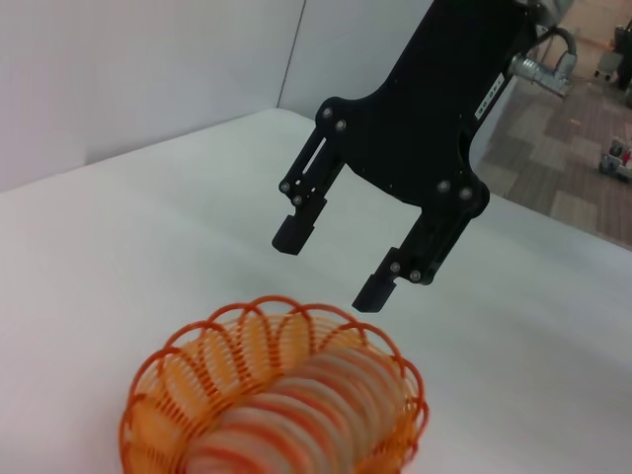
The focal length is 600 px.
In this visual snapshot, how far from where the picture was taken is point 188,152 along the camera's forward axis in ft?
2.114

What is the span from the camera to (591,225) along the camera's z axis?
8.484 ft

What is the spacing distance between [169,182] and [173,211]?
58 millimetres

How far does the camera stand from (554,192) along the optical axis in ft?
9.332

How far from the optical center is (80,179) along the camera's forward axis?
1.744 ft

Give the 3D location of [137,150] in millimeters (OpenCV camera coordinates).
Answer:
(-174, -91, 615)

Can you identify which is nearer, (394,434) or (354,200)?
(394,434)

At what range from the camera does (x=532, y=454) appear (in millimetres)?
384

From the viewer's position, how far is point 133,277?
1.404ft

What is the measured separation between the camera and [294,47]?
845mm

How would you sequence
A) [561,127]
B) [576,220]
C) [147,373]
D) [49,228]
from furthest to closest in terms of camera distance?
[561,127] → [576,220] → [49,228] → [147,373]

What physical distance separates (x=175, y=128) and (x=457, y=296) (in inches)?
13.90

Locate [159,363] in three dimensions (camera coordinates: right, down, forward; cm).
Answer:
(-7.5, 6.2, 30.3)

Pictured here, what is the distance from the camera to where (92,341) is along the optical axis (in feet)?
1.192

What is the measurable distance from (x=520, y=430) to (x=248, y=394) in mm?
188

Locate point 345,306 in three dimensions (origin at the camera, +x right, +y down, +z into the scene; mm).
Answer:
(28, 52, 470)

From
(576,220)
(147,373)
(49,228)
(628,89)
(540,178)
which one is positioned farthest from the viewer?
(628,89)

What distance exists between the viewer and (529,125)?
12.751 ft

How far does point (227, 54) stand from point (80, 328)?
1.387 feet

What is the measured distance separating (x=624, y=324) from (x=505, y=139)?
302.7 centimetres

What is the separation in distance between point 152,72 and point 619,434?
0.502 metres

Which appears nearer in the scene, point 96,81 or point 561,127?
point 96,81
